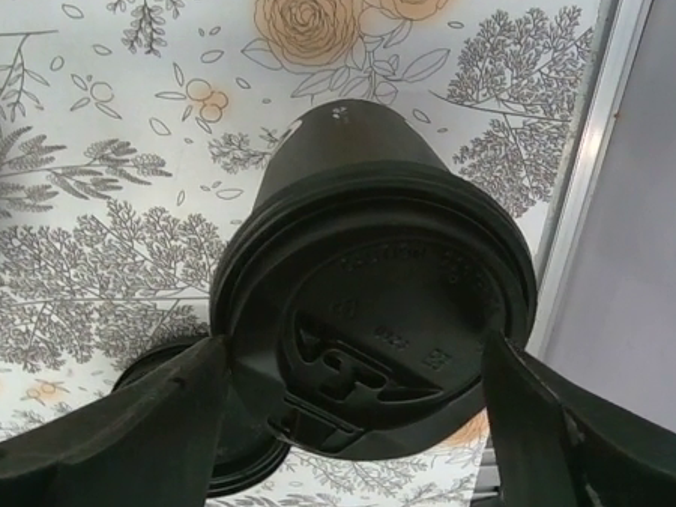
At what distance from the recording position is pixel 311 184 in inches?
5.53

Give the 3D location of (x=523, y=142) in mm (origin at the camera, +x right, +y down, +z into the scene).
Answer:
(80, -48, 252)

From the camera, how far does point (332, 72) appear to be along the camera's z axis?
0.232m

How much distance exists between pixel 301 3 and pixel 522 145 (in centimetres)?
10.8

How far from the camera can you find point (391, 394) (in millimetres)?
163

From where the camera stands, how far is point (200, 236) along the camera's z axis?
267 millimetres

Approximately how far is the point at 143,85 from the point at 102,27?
24 mm

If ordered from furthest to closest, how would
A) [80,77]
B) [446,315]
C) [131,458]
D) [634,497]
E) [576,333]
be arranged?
1. [576,333]
2. [80,77]
3. [446,315]
4. [131,458]
5. [634,497]

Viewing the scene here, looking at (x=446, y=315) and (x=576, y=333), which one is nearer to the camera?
(x=446, y=315)

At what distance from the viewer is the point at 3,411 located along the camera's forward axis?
0.316 meters

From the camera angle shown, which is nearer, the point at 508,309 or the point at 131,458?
the point at 131,458

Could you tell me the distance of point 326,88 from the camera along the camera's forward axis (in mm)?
236

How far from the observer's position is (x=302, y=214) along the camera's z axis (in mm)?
139

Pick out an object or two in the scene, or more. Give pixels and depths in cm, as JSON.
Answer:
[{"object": "metal rail", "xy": [601, 101], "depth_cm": 25.1}]

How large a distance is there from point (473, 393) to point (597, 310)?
16.3 cm

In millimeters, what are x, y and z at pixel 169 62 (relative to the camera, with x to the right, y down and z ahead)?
(-64, -72, 227)

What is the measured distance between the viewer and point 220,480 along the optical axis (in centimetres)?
31.4
